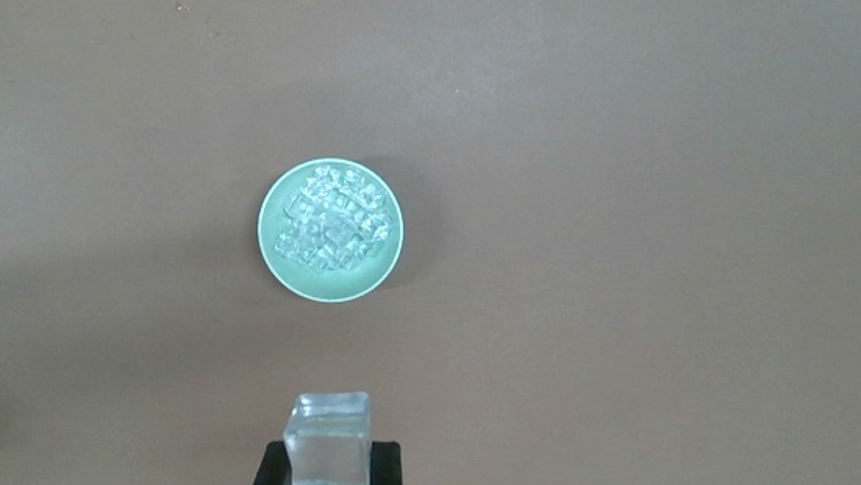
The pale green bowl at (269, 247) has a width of 5.3in.
